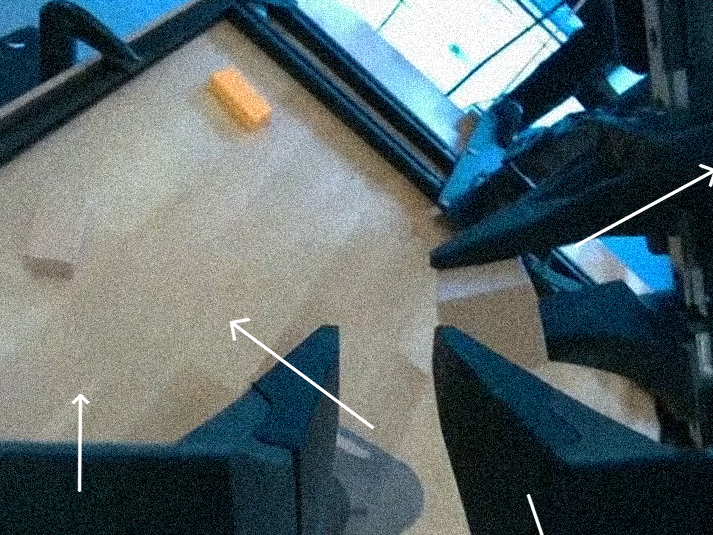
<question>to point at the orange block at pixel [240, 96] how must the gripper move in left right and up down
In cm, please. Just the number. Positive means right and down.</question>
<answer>[-10.6, -4.6]</answer>
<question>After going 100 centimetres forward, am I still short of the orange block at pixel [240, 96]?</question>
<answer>no</answer>
